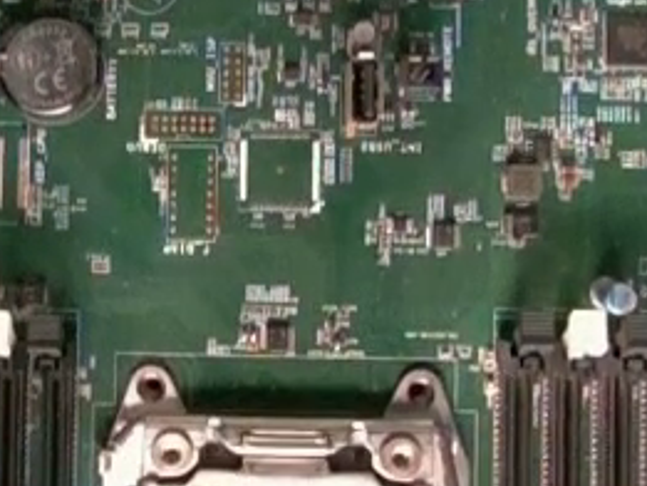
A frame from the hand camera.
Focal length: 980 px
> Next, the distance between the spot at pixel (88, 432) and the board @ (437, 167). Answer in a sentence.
Going straight from the spot at pixel (88, 432) to the board @ (437, 167) covers 9.2 cm.
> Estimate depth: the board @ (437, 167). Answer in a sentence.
From the viewpoint of this photo, the board @ (437, 167) is 20.8 cm away.
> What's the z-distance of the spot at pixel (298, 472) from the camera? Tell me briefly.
The depth of the spot at pixel (298, 472) is 20.0 cm.
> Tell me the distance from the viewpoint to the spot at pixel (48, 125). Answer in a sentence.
From the lens, the spot at pixel (48, 125) is about 20.3 cm away.
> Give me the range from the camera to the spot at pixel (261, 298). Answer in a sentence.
The distance between the lens and the spot at pixel (261, 298) is 20.6 cm.
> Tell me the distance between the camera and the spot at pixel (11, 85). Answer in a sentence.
The spot at pixel (11, 85) has a depth from the camera of 19.7 cm.
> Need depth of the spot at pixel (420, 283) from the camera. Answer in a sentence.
In this image, the depth of the spot at pixel (420, 283) is roughly 20.7 cm.
